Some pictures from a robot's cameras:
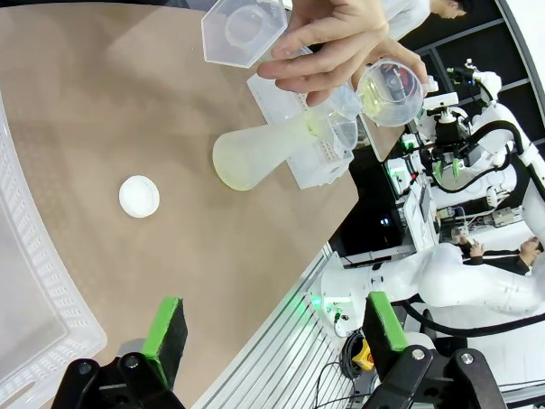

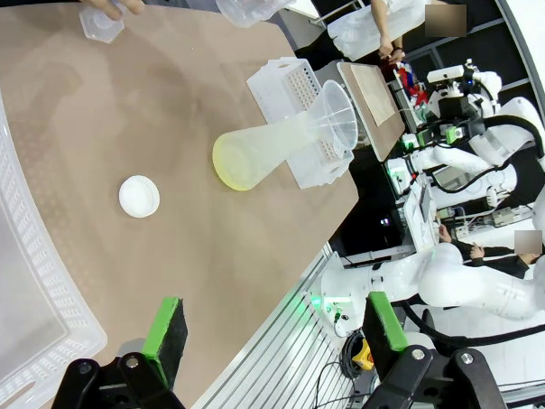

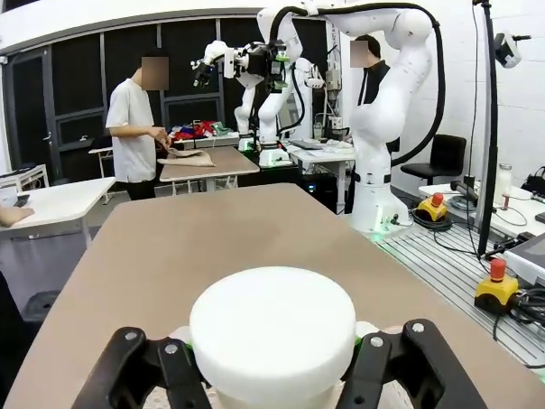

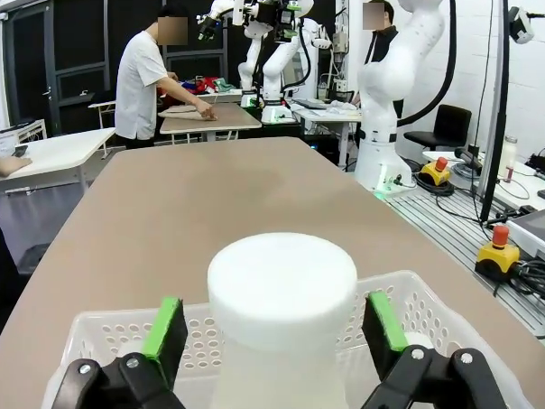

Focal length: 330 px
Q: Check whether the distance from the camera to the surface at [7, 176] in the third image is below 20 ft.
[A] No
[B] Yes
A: [B] Yes
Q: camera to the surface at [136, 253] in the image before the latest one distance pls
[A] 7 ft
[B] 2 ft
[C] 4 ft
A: [B] 2 ft
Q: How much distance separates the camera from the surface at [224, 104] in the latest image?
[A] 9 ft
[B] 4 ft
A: [A] 9 ft
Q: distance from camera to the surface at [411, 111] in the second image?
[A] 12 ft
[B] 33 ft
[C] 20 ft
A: [A] 12 ft
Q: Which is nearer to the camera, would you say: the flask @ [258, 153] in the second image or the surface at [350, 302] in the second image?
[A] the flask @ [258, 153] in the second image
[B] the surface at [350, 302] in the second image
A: [A] the flask @ [258, 153] in the second image
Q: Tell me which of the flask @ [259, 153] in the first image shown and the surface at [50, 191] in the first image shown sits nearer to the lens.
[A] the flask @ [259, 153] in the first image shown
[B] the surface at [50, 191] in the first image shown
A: [B] the surface at [50, 191] in the first image shown
